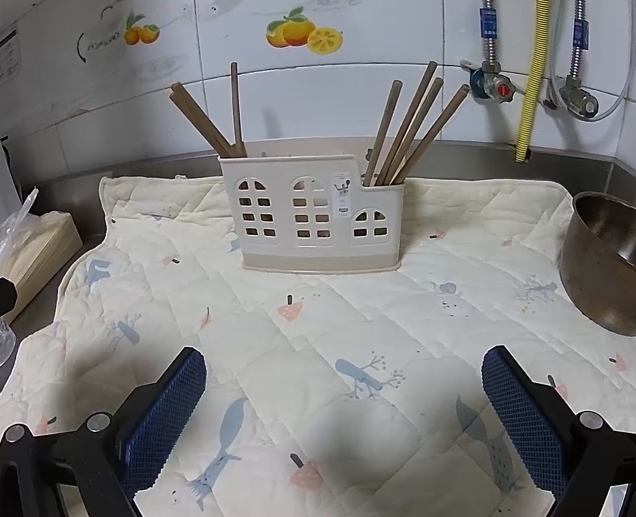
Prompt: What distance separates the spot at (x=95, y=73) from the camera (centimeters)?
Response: About 41.3 centimeters

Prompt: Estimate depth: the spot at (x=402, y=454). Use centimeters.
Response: About 21.5 centimeters

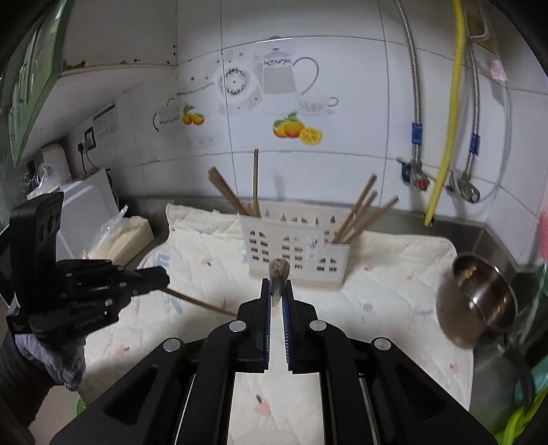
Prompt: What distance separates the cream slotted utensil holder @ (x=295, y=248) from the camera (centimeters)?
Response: About 35.0 centimeters

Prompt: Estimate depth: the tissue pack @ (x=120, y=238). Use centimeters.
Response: About 49.3 centimeters

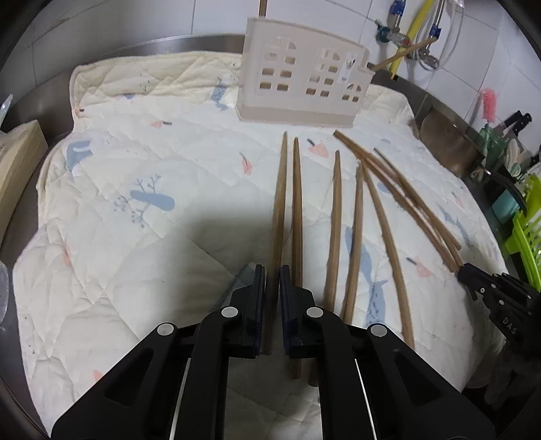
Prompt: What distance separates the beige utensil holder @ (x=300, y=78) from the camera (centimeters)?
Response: About 21.6 centimeters

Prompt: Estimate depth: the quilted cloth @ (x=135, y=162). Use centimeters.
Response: About 17.5 centimeters

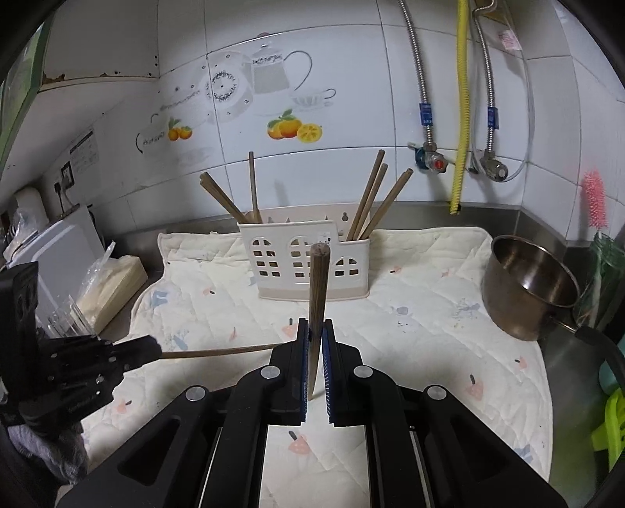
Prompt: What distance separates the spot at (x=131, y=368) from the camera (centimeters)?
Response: About 13.9 centimeters

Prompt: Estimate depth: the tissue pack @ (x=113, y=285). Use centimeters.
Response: About 43.2 centimeters

